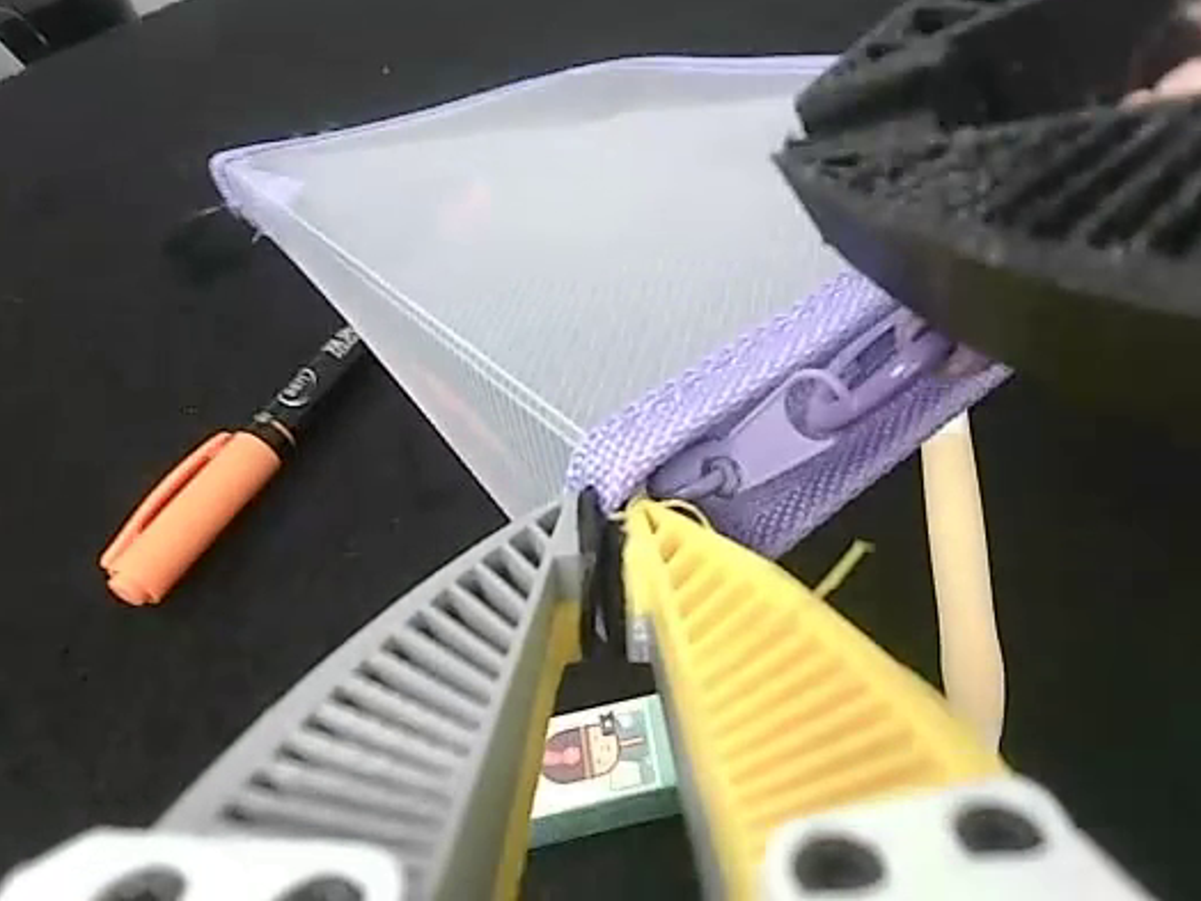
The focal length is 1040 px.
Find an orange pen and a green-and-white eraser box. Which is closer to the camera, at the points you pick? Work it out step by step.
Orange pen: at (191, 505), depth ≈ 23.1 cm
Green-and-white eraser box: at (608, 776), depth ≈ 17.9 cm
Depths: 17.9 < 23.1
Answer: green-and-white eraser box
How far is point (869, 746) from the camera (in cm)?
8.4
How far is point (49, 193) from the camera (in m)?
0.34
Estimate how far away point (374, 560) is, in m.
0.23
